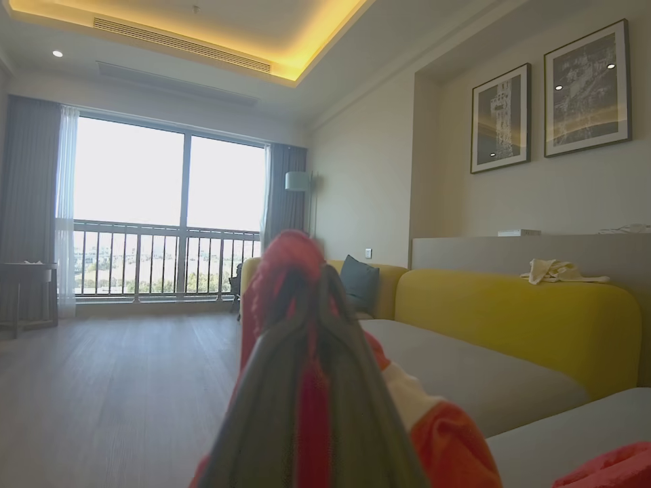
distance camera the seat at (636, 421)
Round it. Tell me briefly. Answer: Along the camera's viewing axis, the seat at (636, 421) is 78 centimeters out.
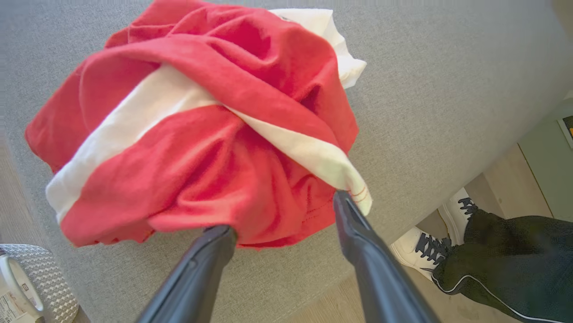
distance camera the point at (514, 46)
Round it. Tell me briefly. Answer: Along the camera's viewing axis, the point at (514, 46) is 44 centimeters out.
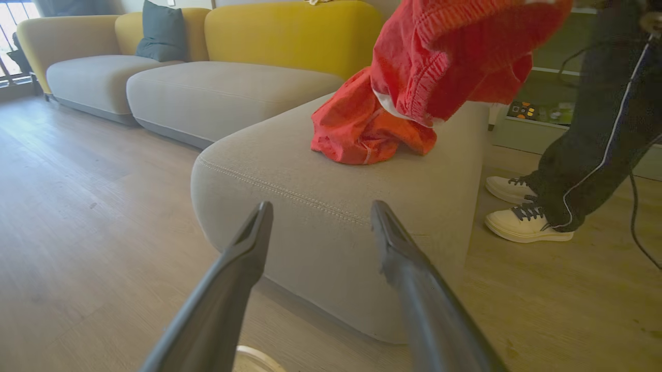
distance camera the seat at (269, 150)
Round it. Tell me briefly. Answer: Along the camera's viewing axis, the seat at (269, 150) is 50 centimeters out.
